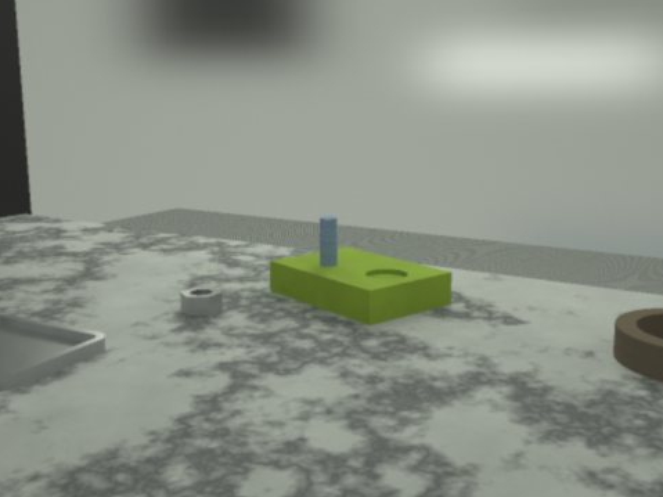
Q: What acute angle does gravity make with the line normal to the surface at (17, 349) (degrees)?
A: 0 deg
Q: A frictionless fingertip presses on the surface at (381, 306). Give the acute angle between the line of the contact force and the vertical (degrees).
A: 90 deg
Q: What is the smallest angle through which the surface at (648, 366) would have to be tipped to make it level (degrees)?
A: 90 deg
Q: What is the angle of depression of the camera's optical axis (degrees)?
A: 12 deg
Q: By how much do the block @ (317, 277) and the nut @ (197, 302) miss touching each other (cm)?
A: 6.7 cm
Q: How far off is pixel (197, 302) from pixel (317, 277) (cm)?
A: 10.7 cm
